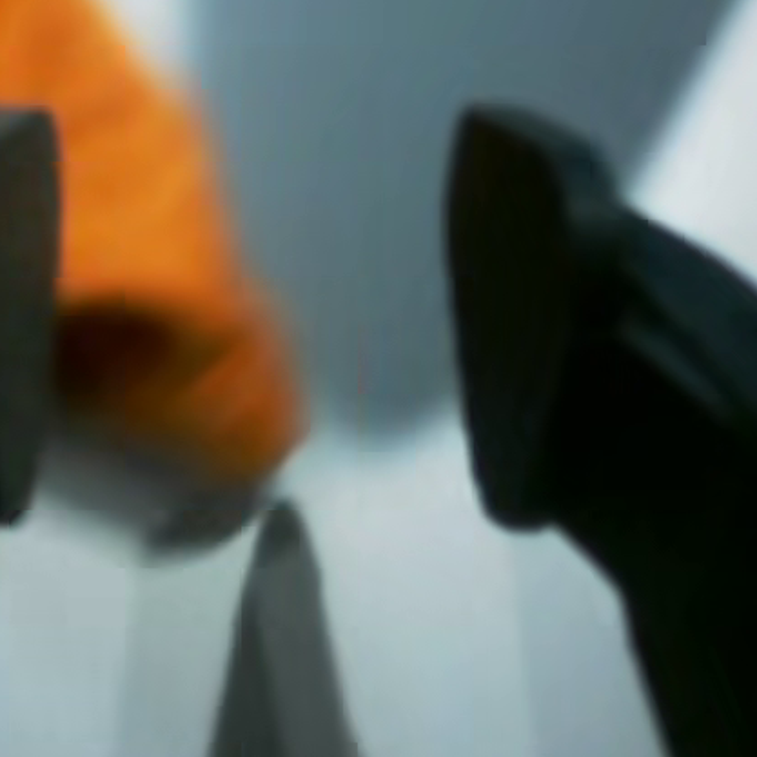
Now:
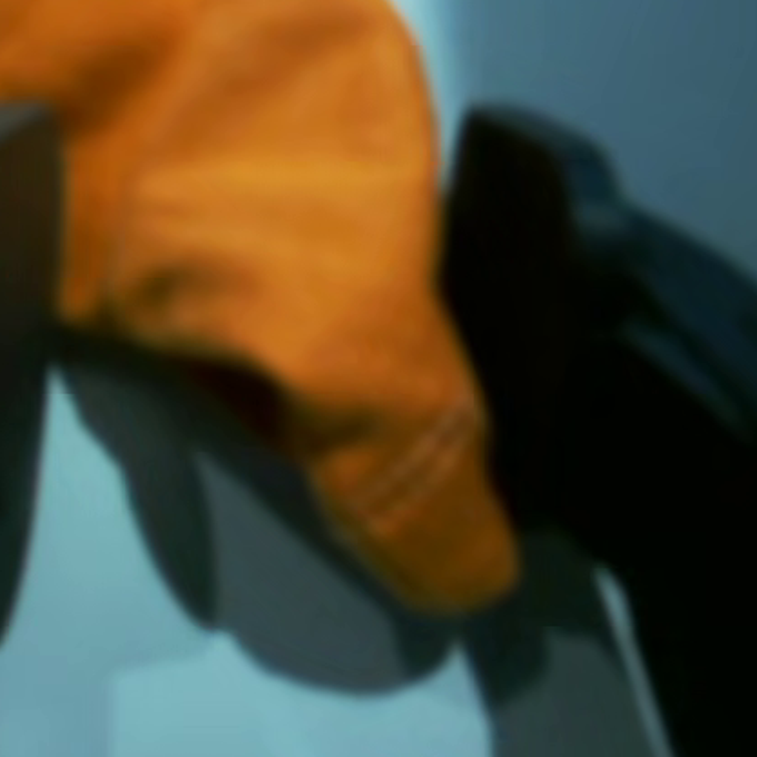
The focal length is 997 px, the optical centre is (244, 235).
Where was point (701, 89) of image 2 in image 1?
[346, 185]
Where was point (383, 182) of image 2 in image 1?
[103, 241]
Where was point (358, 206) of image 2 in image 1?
[83, 256]
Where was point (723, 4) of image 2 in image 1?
[363, 127]
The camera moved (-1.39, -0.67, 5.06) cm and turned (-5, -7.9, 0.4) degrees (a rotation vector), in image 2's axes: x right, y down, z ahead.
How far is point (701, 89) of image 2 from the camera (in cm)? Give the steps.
Same point in image 1: (346, 185)
Lens distortion: small
With the camera's turn undone = (346, 185) rotated by (5, 7.9, -0.4) degrees = (489, 94)
Disparity in x = 489 − 701 = -212 px
Pixels from centre = 489 − 244 = 245 px
Depth = (focal length × move right − pixels from centre × move ahead) ÷ disparity = (997 × (-1.39) − 245 × 5.06) ÷ (-212) = (-1385.83 − 1239.7) ÷ (-212) = -2625.53 ÷ (-212) = 12.4 cm
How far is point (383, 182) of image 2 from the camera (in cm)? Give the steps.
Same point in image 1: (103, 241)
Lens distortion: small
With the camera's turn undone = (103, 241) rotated by (5, 7.9, -0.4) degrees = (241, 155)
Disparity in x = 241 − 383 = -142 px
Pixels from centre = 241 − 244 = -3 px
Depth = (focal length × move right − pixels from centre × move ahead) ÷ disparity = (997 × (-1.39) − (-3) × 5.06) ÷ (-142) = (-1385.83 − (-15.18)) ÷ (-142) = -1370.65 ÷ (-142) = 9.7 cm
